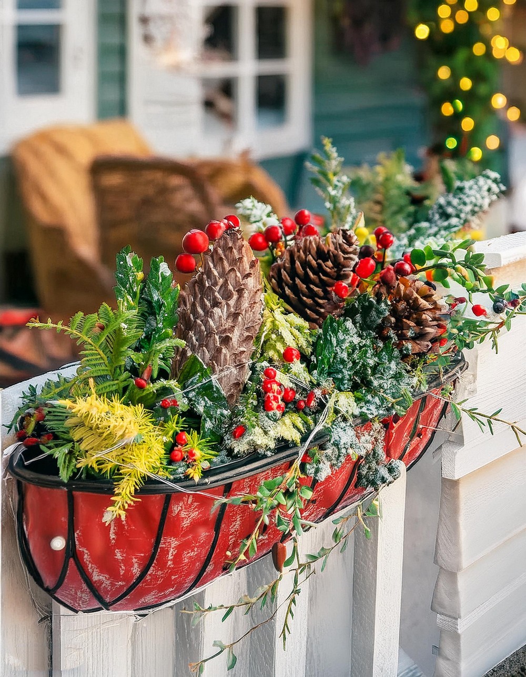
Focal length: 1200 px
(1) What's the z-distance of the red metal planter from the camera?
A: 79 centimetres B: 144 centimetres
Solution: B
